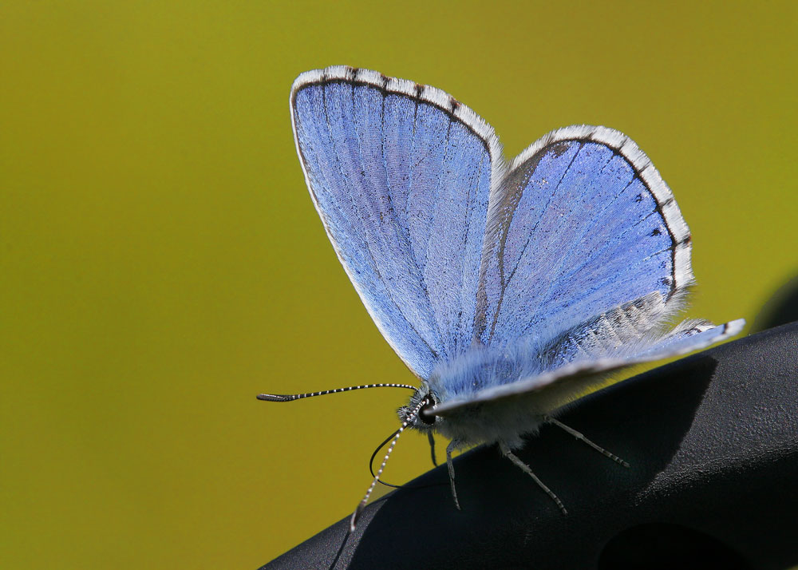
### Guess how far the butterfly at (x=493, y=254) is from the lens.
That's 6.3 cm.

